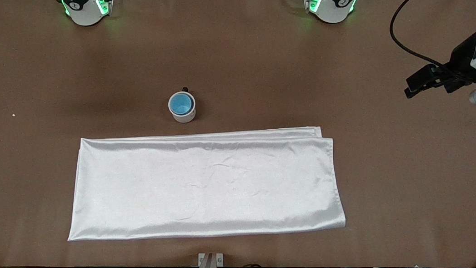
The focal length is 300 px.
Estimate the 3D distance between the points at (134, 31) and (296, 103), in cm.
73.2
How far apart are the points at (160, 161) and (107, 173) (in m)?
0.192
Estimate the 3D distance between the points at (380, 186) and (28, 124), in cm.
129.0
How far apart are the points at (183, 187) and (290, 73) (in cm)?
60.1
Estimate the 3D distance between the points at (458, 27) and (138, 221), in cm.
149.1
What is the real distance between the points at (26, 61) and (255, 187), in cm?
104.3
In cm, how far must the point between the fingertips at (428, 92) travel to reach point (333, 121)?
48.3
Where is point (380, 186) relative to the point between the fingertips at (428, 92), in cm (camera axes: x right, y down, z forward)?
12.7, 28.8, 39.2
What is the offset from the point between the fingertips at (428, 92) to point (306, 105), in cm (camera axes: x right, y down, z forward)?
-9.2, 0.9, 50.0
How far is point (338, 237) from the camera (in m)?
0.974
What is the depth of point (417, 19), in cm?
126.1
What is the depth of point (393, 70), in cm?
117.9
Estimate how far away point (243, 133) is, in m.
1.093
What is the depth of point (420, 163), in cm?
105.5
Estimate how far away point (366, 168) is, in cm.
105.0
